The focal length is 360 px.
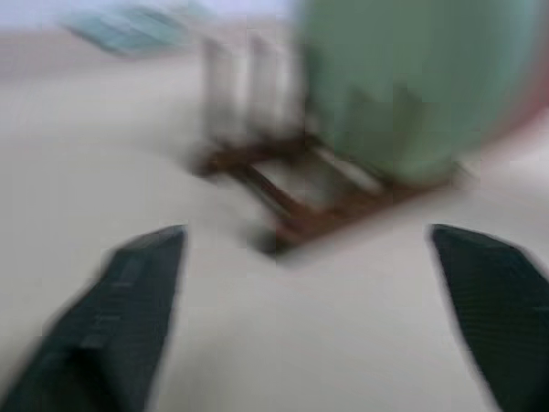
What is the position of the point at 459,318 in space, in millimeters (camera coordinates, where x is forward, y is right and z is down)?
(88, 46, 28)

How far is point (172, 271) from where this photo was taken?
0.090 m

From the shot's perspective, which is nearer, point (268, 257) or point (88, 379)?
point (88, 379)

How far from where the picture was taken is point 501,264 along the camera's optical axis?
0.238ft

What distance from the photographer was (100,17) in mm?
654

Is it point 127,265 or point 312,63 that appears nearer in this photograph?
point 127,265

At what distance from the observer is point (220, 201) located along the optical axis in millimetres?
273

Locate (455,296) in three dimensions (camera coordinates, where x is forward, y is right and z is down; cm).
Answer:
(9.0, 4.6, 2.3)

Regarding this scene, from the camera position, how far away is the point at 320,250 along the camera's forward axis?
0.241 m

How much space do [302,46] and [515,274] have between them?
27.0cm

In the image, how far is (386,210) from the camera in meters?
0.279

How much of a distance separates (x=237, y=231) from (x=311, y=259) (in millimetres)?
53

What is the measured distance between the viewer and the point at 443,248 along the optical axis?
3.87 inches

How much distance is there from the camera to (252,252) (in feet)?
0.747

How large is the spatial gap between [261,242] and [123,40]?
20.03 inches

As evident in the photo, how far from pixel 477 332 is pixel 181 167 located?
0.870 feet

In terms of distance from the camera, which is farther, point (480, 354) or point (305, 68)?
point (305, 68)

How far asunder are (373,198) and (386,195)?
0.048 feet

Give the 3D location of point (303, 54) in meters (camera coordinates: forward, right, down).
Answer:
(0.299, 0.024, -0.127)

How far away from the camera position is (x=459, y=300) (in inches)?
3.44

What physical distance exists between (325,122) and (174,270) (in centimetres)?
24.1

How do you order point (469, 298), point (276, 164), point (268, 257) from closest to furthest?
point (469, 298)
point (268, 257)
point (276, 164)

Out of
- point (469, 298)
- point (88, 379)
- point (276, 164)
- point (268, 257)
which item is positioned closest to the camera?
point (88, 379)
